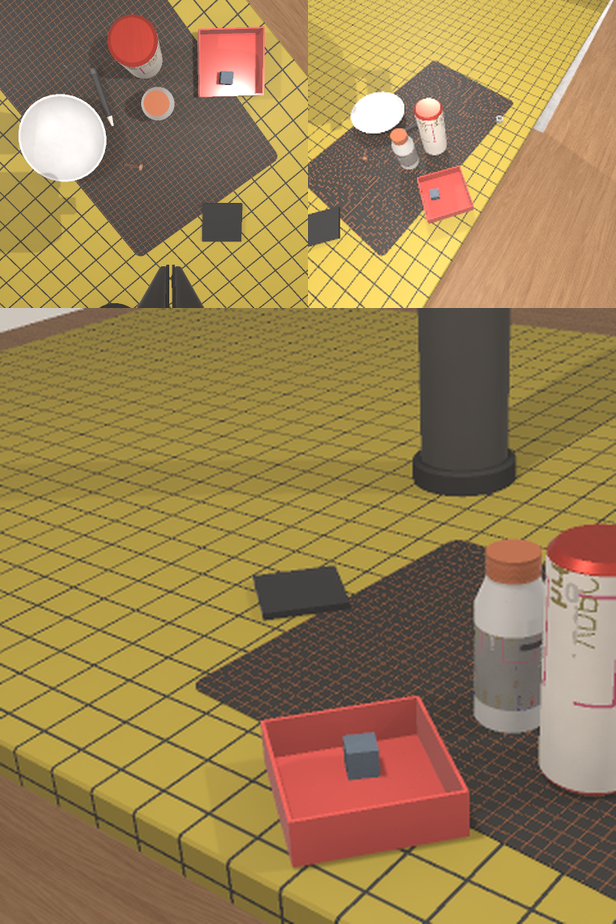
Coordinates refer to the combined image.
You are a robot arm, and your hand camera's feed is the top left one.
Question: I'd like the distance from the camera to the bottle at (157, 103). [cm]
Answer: 35.4 cm

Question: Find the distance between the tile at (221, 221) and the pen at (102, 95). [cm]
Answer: 26.5 cm

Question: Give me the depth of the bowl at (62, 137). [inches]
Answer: 18.5 in

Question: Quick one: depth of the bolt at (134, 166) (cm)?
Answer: 46.7 cm

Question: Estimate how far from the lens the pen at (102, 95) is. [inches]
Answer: 17.8 in

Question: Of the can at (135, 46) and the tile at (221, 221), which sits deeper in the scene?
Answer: The tile

